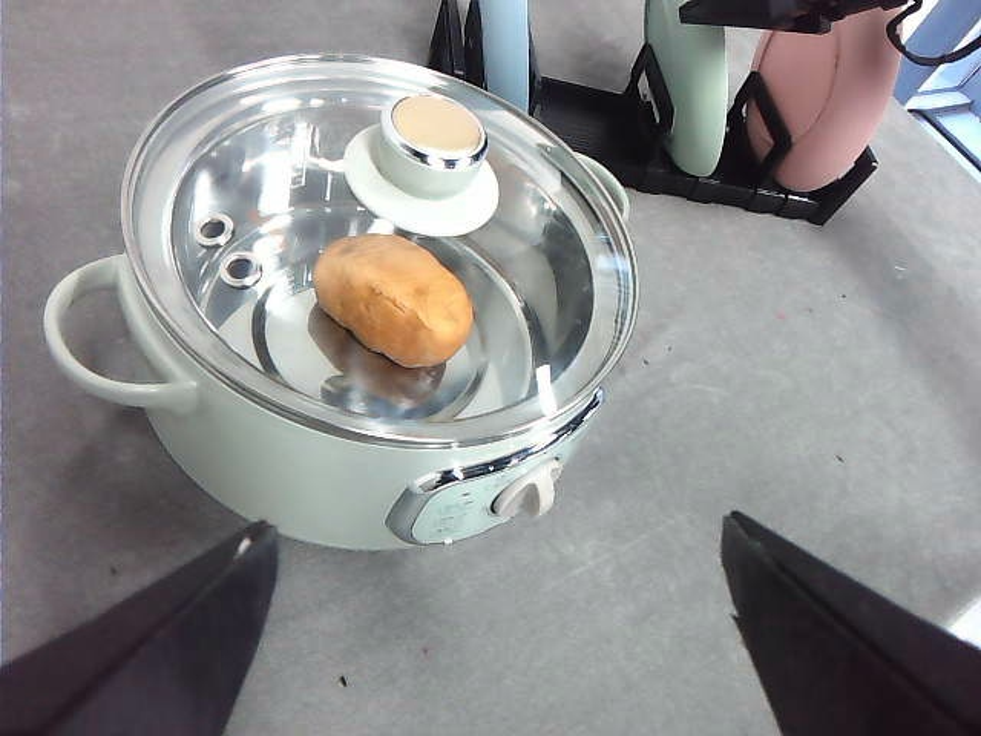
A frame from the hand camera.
The estimated depth of the potato at column 379, row 284 from the camera is 364 mm.
The physical width of the potato at column 379, row 284 comes out to 61 mm.
The physical width of the lid at column 236, row 192 comes out to 239 mm.
The actual distance between the lid at column 236, row 192 and the potato at column 379, row 284 is close to 91 mm.
The longest measurement of the potato at column 379, row 284 is around 90 mm.
